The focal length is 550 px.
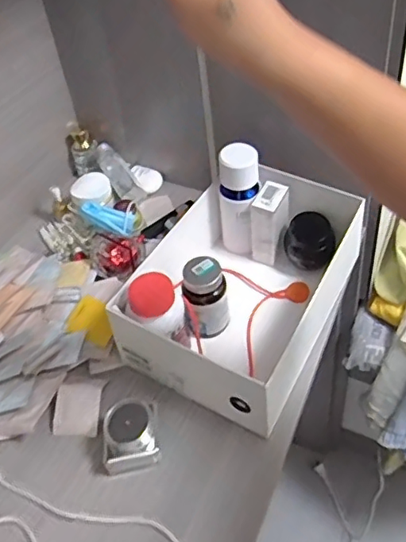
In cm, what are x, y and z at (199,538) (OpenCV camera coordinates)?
(0.2, 24.7, 60.8)

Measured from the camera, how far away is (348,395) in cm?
134.3

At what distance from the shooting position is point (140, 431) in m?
0.641

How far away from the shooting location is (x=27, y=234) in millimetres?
902

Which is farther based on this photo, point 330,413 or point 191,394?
point 330,413

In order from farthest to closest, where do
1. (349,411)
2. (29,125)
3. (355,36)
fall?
(349,411) → (29,125) → (355,36)

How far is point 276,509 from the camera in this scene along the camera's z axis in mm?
1336

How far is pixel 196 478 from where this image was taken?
642 millimetres

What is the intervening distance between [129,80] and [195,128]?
12.1cm

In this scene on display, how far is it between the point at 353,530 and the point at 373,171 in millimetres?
1179

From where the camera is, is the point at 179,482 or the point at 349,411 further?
the point at 349,411

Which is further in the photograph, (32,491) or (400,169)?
(32,491)

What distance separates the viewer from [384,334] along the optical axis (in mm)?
992

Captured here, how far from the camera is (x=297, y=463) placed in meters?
1.397

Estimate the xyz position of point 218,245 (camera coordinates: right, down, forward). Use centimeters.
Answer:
(2.4, -4.3, 82.7)

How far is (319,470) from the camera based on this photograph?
1395mm

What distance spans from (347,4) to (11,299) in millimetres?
617

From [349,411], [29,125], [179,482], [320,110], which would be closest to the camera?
[320,110]

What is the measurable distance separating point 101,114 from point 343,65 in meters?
0.648

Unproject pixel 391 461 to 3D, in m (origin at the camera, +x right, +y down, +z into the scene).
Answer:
(0.345, 0.331, 1.063)

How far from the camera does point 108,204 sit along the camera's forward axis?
88.0 cm

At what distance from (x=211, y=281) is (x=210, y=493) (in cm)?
21.5

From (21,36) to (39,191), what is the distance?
9.67 inches
